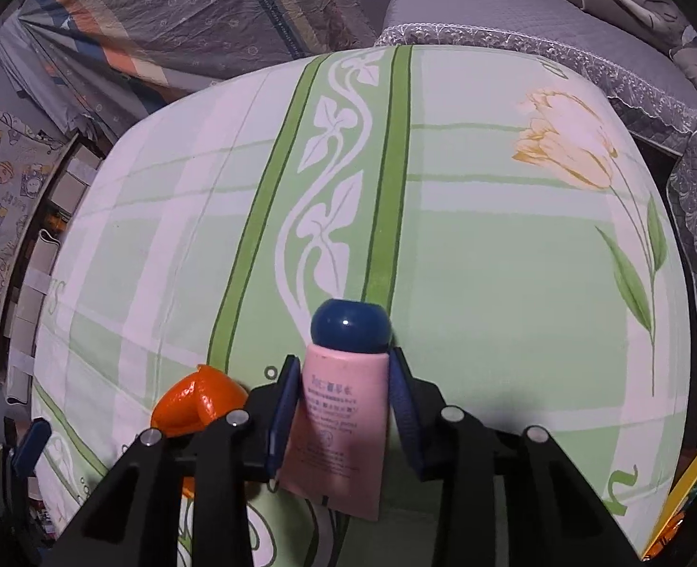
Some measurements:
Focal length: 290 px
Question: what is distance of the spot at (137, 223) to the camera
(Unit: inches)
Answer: ~8.4 inches

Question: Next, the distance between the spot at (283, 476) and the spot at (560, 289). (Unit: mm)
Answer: ~154 millimeters

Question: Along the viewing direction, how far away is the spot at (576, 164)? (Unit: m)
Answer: ~0.122 meters

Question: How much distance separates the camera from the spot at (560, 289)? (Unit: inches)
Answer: ~4.3 inches

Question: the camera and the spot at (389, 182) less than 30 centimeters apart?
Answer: yes

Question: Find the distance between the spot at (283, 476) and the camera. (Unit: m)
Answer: ~0.113 meters

